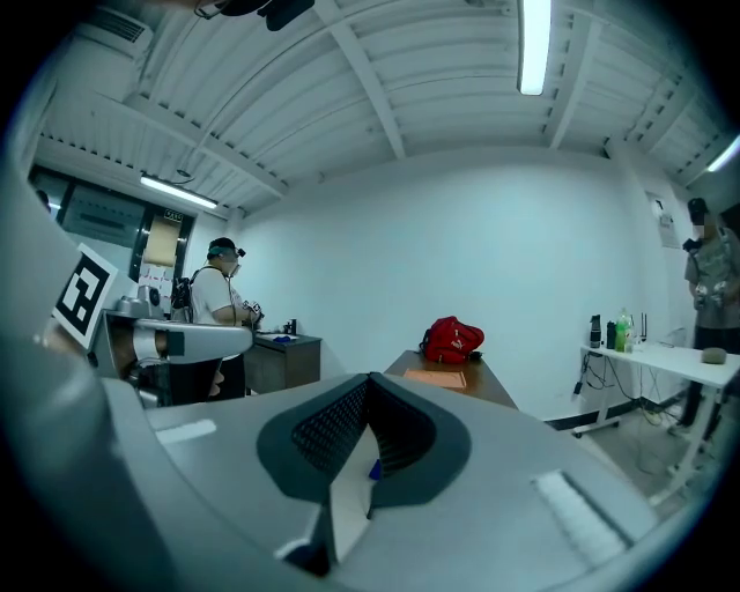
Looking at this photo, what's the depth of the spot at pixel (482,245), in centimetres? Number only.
124.2
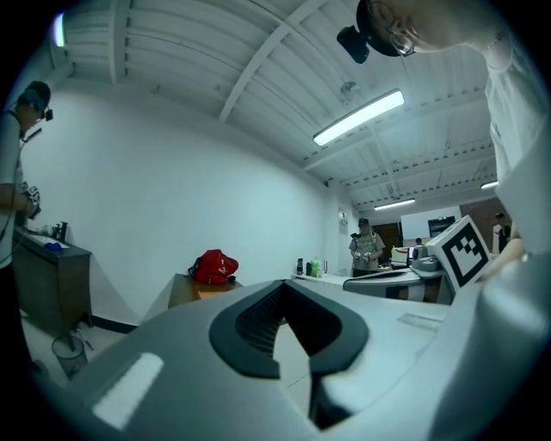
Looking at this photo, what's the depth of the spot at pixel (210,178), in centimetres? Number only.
133.0
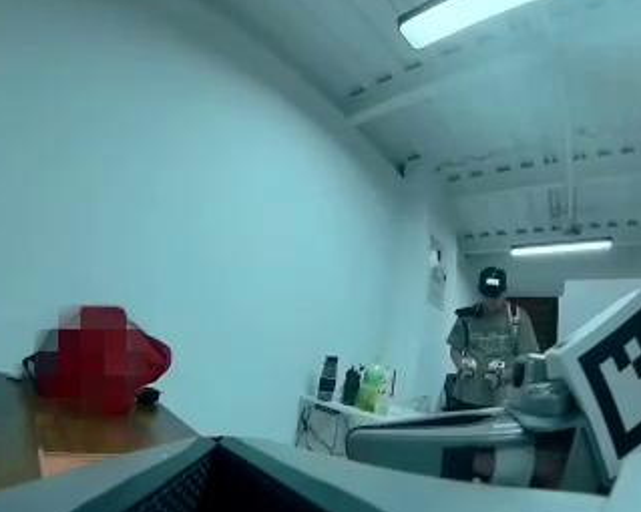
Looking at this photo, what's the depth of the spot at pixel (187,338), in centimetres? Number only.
109.4
